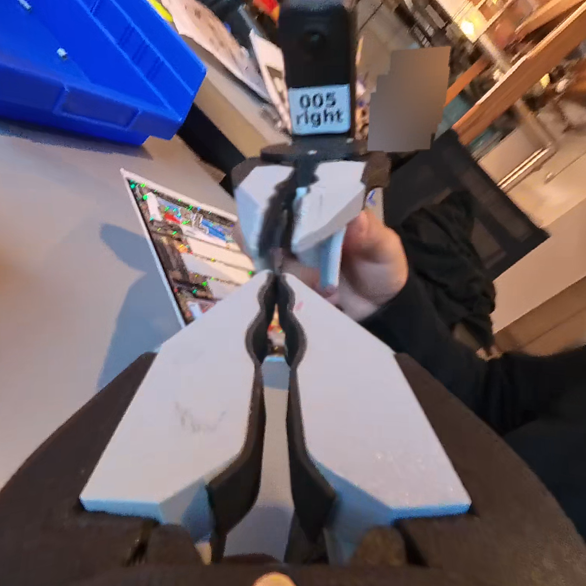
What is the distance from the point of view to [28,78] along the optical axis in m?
0.266

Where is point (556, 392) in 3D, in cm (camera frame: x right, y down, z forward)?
(23.5, 9.2, 37.1)

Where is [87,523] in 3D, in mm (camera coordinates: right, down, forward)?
(-31, 35, 59)

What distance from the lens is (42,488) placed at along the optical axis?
63mm

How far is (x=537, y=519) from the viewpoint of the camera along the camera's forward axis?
0.203 ft

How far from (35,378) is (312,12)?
0.242m

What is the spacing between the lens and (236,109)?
488 millimetres

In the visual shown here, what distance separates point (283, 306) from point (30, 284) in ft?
0.559

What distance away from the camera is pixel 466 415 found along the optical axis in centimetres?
7.9

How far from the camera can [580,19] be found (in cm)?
309.0

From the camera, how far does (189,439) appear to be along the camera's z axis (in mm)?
72

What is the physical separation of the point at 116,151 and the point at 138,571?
40.3cm

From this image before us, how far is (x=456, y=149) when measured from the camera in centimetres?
127.4

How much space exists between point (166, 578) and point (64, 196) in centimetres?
30.1

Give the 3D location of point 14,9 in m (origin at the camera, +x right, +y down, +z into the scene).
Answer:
(-0.284, -0.285, 0.424)

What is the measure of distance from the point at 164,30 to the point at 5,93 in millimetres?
199

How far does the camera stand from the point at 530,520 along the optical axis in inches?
2.43
